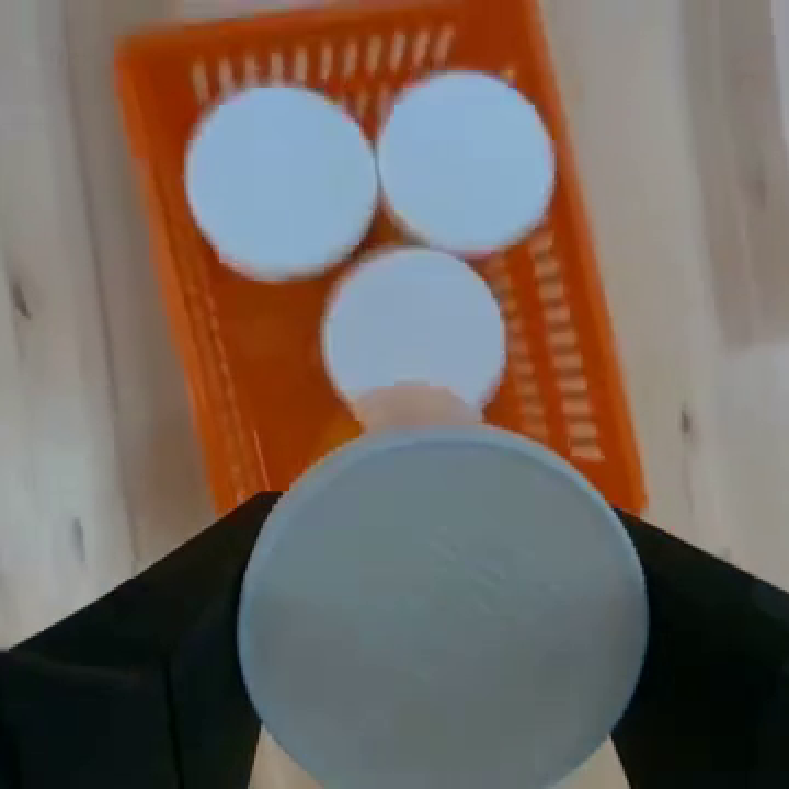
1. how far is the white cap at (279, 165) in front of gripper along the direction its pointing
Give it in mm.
Approximately 79mm.
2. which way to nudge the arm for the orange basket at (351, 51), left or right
It's left for the orange basket at (351, 51).
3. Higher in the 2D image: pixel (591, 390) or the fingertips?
In the 2D image, pixel (591, 390) appears higher than the fingertips.
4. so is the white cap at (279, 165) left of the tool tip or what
Yes
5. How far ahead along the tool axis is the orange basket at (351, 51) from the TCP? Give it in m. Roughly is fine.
Still 0.11m.
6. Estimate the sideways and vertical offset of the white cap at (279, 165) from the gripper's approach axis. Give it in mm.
Shift 30mm left and 51mm up.
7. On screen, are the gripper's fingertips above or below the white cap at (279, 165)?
In the image, the gripper's fingertips are below the white cap at (279, 165).
